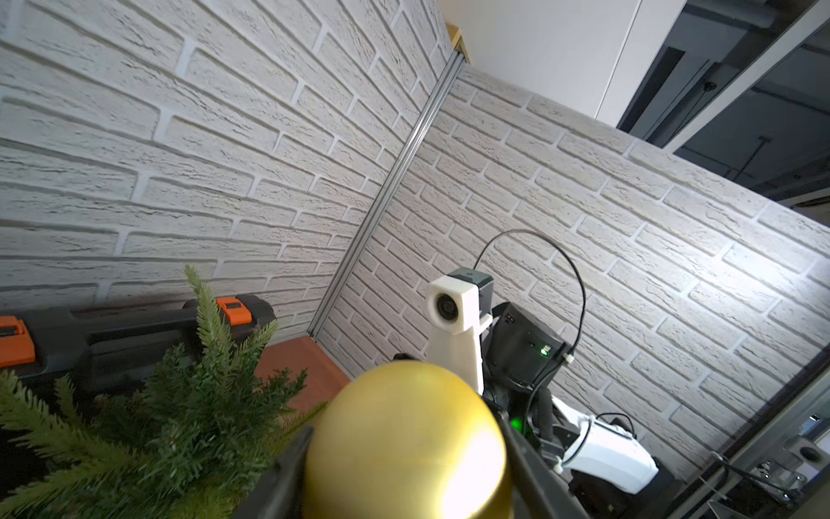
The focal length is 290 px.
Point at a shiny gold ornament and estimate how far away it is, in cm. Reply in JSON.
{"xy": [407, 455], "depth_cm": 6.9}
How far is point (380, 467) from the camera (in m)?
0.069
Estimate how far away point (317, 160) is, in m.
0.656
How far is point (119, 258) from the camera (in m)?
0.456
